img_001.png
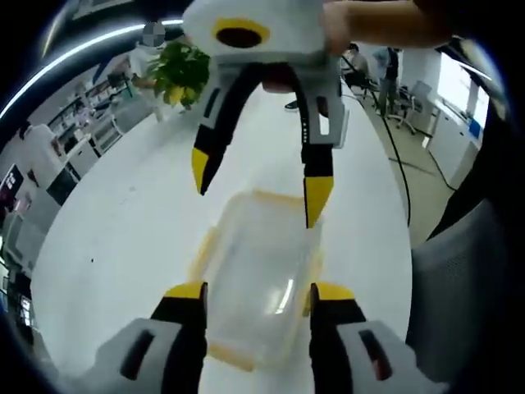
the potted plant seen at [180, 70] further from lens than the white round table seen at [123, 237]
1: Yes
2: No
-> 1
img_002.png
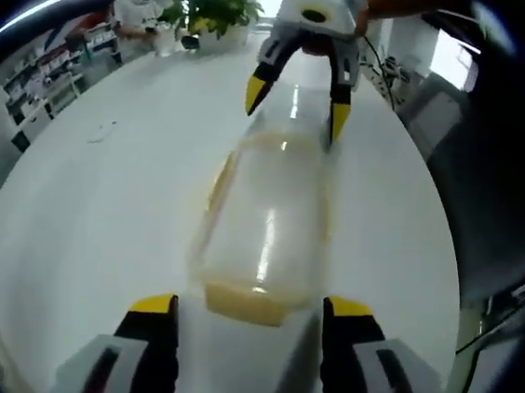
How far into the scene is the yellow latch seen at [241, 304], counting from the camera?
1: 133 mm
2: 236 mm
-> 1
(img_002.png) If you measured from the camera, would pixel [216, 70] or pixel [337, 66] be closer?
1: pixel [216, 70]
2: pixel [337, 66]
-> 2
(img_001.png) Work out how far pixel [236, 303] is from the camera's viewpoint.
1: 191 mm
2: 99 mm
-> 1
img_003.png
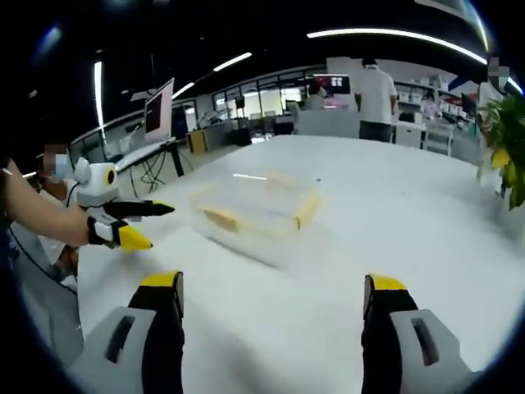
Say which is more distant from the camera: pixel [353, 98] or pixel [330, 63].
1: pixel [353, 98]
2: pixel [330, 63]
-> 2
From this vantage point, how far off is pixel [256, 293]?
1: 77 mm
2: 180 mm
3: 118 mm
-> 2
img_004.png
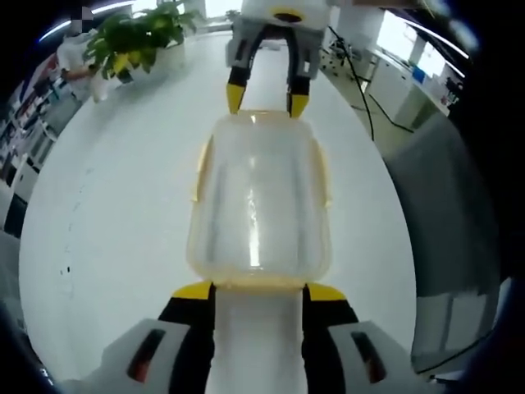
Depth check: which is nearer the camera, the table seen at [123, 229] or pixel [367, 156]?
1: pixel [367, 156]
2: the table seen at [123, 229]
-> 2
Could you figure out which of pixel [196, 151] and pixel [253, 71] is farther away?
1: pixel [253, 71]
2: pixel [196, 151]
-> 1
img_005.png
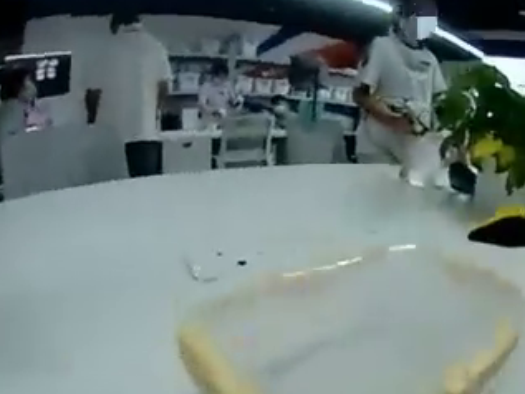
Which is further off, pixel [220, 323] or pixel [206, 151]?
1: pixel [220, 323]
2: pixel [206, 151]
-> 2
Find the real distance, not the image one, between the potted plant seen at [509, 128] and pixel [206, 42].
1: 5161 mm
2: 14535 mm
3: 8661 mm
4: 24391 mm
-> 1
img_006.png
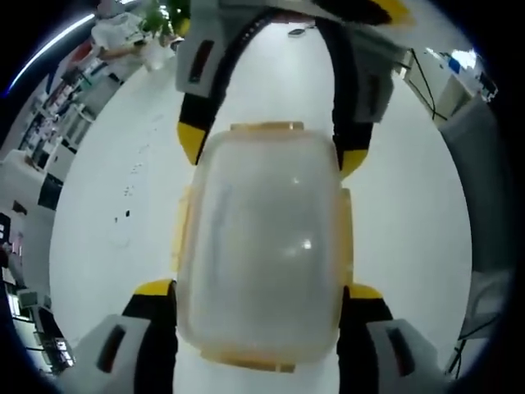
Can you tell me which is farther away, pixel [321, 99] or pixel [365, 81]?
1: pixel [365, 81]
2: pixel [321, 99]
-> 2
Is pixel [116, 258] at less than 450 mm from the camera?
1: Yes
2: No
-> 1
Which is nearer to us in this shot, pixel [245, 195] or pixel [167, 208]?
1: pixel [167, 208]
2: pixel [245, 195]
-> 2
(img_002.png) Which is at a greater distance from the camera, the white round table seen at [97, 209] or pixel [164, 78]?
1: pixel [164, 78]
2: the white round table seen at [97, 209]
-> 1
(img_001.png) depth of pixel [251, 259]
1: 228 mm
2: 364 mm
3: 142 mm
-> 1
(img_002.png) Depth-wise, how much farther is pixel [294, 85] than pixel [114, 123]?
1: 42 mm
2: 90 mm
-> 2
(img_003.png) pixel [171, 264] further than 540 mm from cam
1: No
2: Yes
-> 1
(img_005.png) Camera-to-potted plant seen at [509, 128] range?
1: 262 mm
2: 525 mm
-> 2
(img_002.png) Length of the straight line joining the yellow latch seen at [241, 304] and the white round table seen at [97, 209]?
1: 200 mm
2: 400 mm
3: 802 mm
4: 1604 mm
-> 1
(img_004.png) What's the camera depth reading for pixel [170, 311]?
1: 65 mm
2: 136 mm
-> 1
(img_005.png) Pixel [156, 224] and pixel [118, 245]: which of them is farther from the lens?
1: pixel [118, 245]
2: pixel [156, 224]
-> 2
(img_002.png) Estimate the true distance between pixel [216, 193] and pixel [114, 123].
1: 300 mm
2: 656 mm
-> 1
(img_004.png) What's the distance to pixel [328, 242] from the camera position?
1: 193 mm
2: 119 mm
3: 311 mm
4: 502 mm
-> 1
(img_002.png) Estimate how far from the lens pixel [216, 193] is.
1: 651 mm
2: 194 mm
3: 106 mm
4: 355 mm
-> 2
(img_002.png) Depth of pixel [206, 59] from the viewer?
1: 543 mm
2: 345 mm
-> 1
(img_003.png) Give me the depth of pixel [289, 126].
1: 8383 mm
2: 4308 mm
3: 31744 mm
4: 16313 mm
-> 2
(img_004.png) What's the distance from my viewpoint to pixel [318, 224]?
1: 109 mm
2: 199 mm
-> 2
